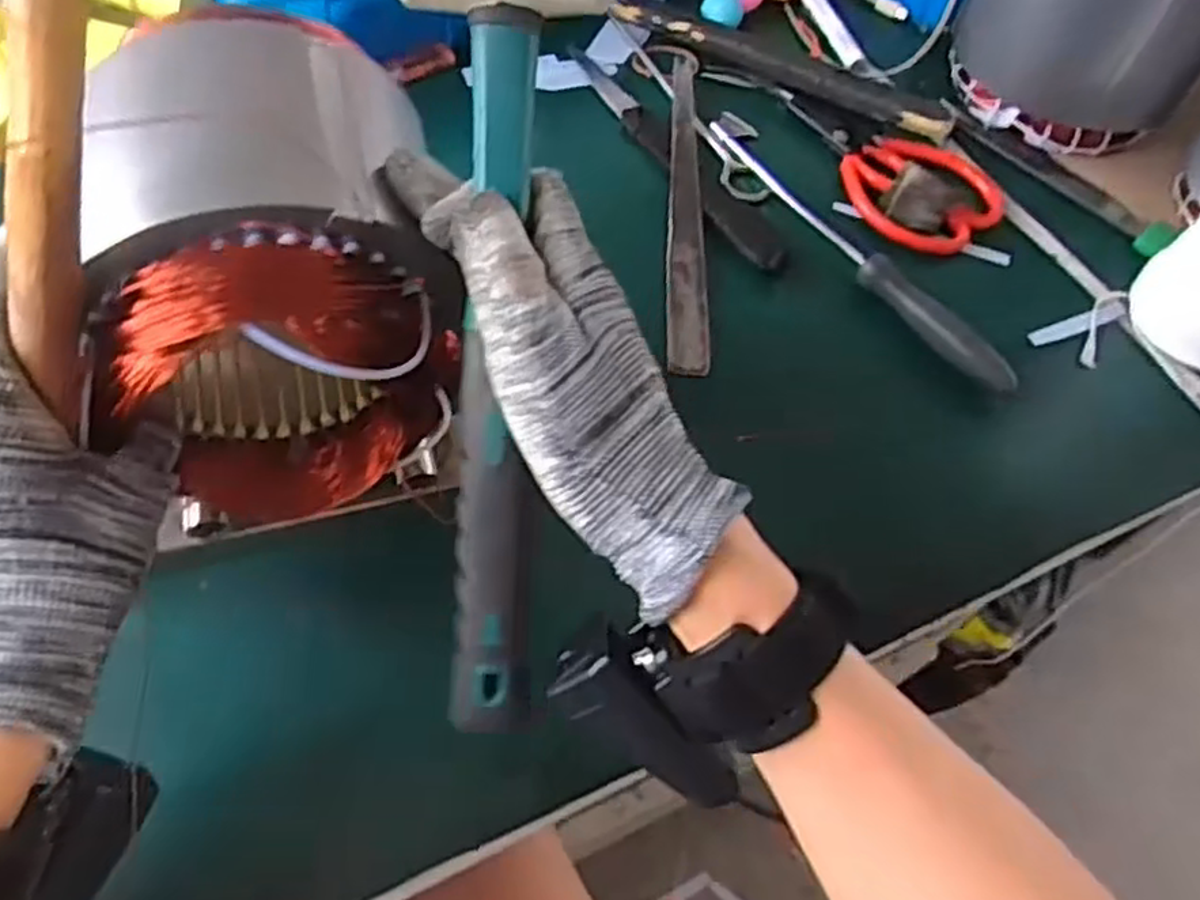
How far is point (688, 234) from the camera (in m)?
0.553
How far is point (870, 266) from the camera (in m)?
0.520
